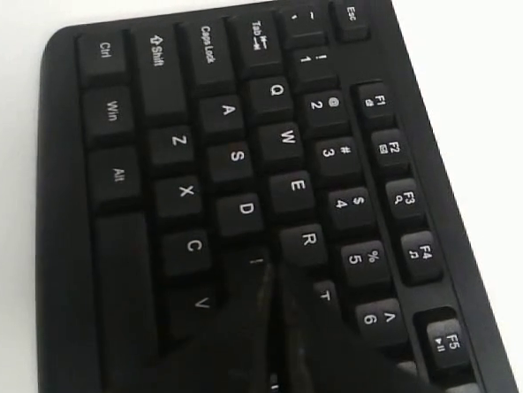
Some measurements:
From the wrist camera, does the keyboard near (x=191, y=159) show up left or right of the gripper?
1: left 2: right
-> 1
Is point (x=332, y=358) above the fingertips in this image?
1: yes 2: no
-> 2
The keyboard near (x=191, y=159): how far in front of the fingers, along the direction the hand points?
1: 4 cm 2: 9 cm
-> 1
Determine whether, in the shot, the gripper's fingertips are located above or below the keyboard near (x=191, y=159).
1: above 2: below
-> 2
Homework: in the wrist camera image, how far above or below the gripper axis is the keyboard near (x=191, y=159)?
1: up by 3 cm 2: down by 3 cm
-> 1
